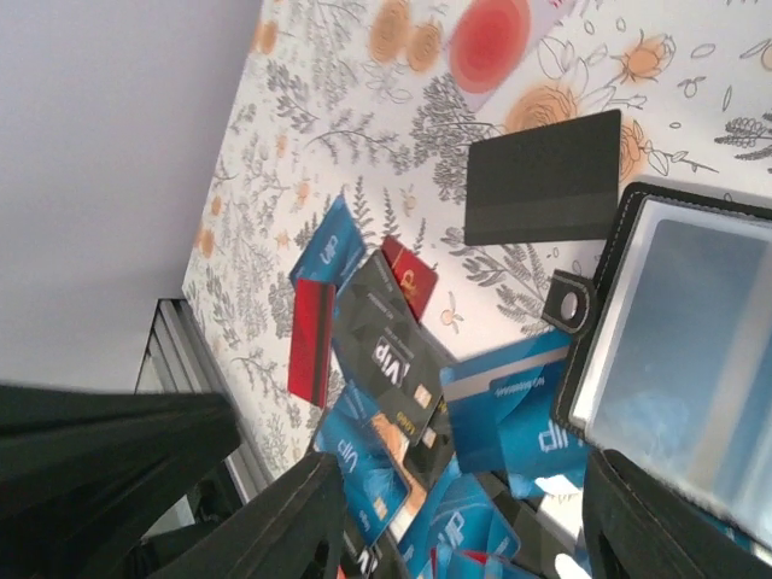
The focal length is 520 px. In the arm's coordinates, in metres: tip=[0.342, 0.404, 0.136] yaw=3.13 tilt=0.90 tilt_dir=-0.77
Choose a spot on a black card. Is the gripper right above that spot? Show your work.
Black card: pixel (544, 171)
Where the gripper would land: (695, 422)
Offset right in the picture ≈ -0.062 m
Offset up in the picture ≈ 0.106 m
Picture right, in the arm's axes = (cos(yaw), sin(yaw)) = (cos(3.13), sin(3.13)) = (-1.000, 0.012)
Picture up, in the arm's axes = (-sin(yaw), cos(yaw)) = (-0.012, -1.000)
Move = offset right × picture right + offset up × picture up = -0.062 × (-1.000, 0.012) + 0.106 × (-0.012, -1.000) = (0.061, -0.107) m
Goal = tip + move = (0.342, 0.404) + (0.061, -0.107) = (0.403, 0.297) m
Distance to move = √(0.061² + (-0.107)²) = 0.123 m
Lined up (within 0.02 m)? 0.123 ≥ 0.02, so no
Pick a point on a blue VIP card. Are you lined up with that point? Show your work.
Blue VIP card: pixel (334, 252)
Where the gripper would land: (695, 422)
Offset right in the picture ≈ -0.234 m
Offset up in the picture ≈ 0.095 m
Picture right, in the arm's axes = (cos(yaw), sin(yaw)) = (cos(3.13), sin(3.13)) = (-1.000, 0.012)
Picture up, in the arm's axes = (-sin(yaw), cos(yaw)) = (-0.012, -1.000)
Move = offset right × picture right + offset up × picture up = -0.234 × (-1.000, 0.012) + 0.095 × (-0.012, -1.000) = (0.233, -0.098) m
Goal = tip + move = (0.342, 0.404) + (0.233, -0.098) = (0.575, 0.306) m
Distance to move = √(0.233² + (-0.098)²) = 0.253 m
Lined up (within 0.02 m)? 0.253 ≥ 0.02, so no
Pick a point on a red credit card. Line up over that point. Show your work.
Red credit card: pixel (313, 292)
Where the gripper would land: (695, 422)
Offset right in the picture ≈ -0.262 m
Offset up in the picture ≈ 0.071 m
Picture right, in the arm's axes = (cos(yaw), sin(yaw)) = (cos(3.13), sin(3.13)) = (-1.000, 0.012)
Picture up, in the arm's axes = (-sin(yaw), cos(yaw)) = (-0.012, -1.000)
Move = offset right × picture right + offset up × picture up = -0.262 × (-1.000, 0.012) + 0.071 × (-0.012, -1.000) = (0.261, -0.074) m
Goal = tip + move = (0.342, 0.404) + (0.261, -0.074) = (0.603, 0.330) m
Distance to move = √(0.261² + (-0.074)²) = 0.271 m
Lined up to begin with (within 0.02 m)? 0.271 ≥ 0.02, so no
